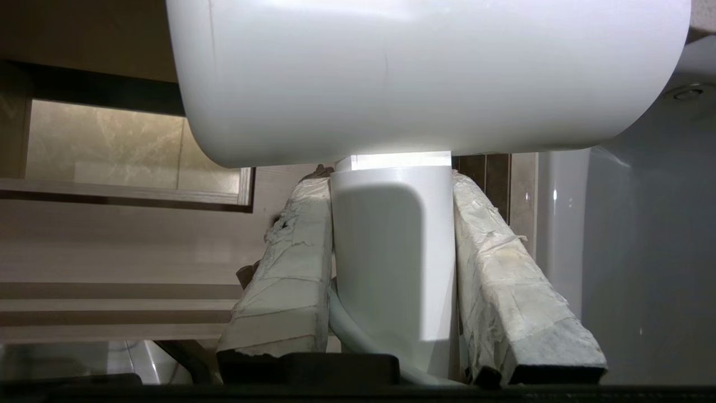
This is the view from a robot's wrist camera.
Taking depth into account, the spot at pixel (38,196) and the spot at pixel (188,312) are thirty-four centimetres apart.
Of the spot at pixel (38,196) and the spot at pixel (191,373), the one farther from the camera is the spot at pixel (191,373).
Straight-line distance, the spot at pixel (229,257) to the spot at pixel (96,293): twenty-three centimetres.
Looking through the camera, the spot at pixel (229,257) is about seventy-two centimetres away.
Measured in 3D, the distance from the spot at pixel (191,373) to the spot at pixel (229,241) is twenty-nine centimetres.
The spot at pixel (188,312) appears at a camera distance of fifty-eight centimetres.
